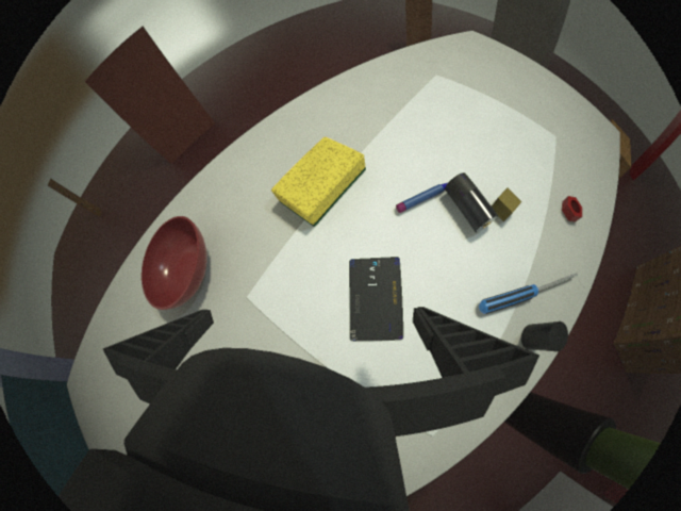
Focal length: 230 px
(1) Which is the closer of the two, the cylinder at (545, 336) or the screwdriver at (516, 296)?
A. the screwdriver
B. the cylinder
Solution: B.
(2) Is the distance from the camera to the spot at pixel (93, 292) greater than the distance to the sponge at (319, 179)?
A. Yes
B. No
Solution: A.
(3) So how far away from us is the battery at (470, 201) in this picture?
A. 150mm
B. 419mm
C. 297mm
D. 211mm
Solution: D.
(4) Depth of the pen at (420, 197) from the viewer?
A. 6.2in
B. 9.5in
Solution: B.
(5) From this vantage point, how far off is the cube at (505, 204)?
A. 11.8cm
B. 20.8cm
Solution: B.
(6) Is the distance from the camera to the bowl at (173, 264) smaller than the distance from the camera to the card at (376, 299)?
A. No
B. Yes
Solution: A.
